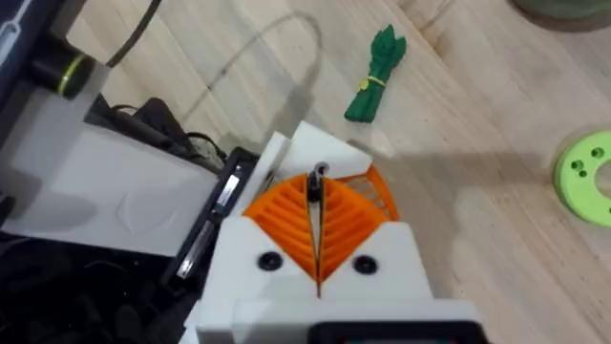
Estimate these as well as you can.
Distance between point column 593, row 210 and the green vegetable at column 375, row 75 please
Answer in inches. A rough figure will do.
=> 9 inches
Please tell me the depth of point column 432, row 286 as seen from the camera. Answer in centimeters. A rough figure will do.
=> 37 centimeters
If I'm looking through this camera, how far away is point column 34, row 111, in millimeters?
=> 141 millimeters
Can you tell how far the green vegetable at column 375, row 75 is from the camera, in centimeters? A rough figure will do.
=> 36 centimeters
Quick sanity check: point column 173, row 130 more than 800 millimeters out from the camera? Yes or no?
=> No
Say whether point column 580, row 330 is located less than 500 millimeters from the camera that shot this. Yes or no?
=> Yes
